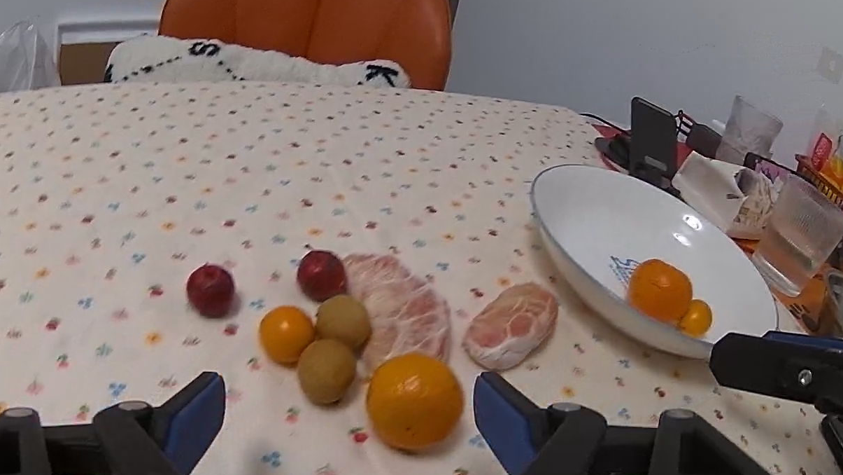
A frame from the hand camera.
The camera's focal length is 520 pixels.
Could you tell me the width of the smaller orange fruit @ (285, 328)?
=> roughly 0.023 m
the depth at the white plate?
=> roughly 0.371 m
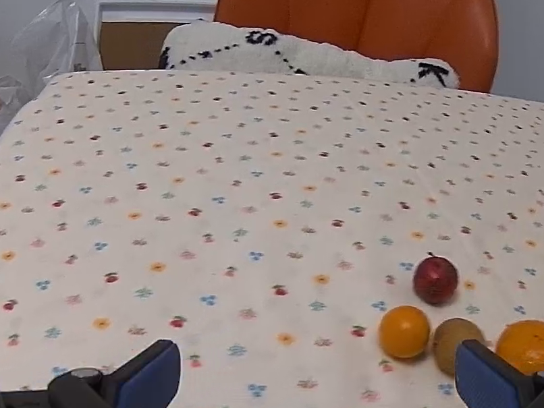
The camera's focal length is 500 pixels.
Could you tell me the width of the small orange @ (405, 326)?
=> roughly 0.024 m
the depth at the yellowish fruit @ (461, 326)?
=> roughly 0.228 m
